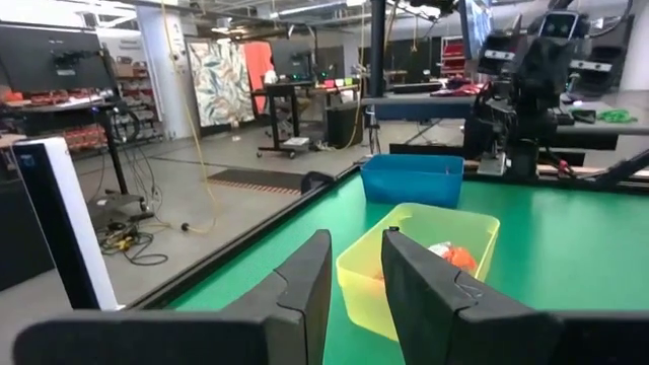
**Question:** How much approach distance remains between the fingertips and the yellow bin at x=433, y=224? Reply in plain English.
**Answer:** Looking down the gripper's axis, the fingertips are behind the yellow bin at x=433, y=224 by 29.4 centimeters.

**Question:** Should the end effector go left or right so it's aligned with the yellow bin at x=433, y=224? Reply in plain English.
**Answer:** The yellow bin at x=433, y=224 is positioned to the gripper's right.

